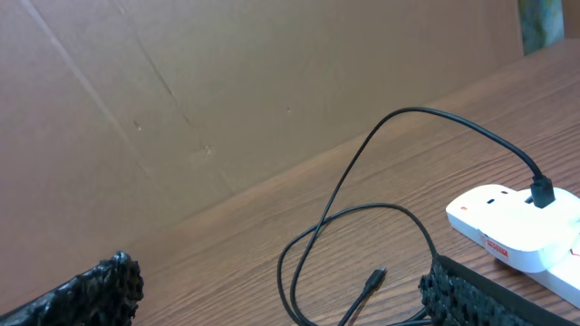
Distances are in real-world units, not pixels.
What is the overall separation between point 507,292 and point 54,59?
28.61 inches

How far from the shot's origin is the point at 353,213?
42.0 cm

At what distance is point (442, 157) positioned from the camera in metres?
0.43

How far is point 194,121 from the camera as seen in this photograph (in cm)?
60.8

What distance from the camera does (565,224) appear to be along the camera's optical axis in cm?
21.4

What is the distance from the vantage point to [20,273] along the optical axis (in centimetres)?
71.7

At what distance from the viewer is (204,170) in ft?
2.12

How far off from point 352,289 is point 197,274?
10.49 inches

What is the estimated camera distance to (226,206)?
2.090ft

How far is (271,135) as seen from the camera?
626 mm

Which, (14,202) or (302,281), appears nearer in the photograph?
(302,281)

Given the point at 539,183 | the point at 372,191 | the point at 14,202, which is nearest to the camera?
the point at 539,183

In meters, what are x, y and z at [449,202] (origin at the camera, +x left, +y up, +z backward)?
(-0.196, -0.049, -0.354)

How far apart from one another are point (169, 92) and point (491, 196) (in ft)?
1.83

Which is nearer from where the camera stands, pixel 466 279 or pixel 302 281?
pixel 466 279

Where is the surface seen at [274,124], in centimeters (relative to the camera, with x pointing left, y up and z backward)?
(2.8, 7.8, -61.9)

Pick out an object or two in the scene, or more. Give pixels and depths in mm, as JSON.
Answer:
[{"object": "brown cardboard wall", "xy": [181, 100], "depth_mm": 592}]

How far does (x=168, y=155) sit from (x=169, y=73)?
0.17m
